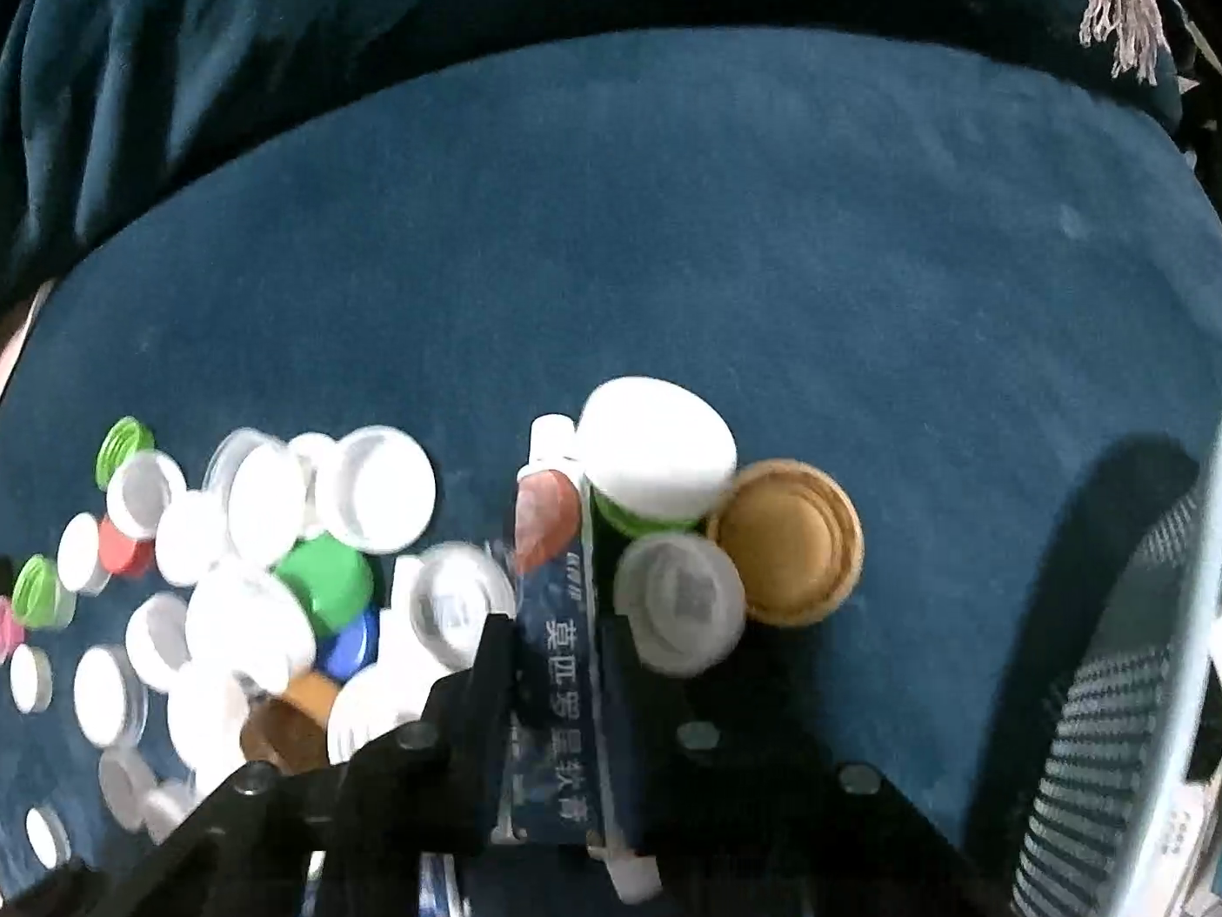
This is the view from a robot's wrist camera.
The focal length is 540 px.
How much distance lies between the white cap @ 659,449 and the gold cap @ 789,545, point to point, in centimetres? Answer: 4.2 cm.
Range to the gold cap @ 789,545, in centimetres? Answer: 12.7 cm.
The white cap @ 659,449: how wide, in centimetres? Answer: 4.1 cm.
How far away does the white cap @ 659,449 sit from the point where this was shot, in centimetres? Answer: 13.0 cm.
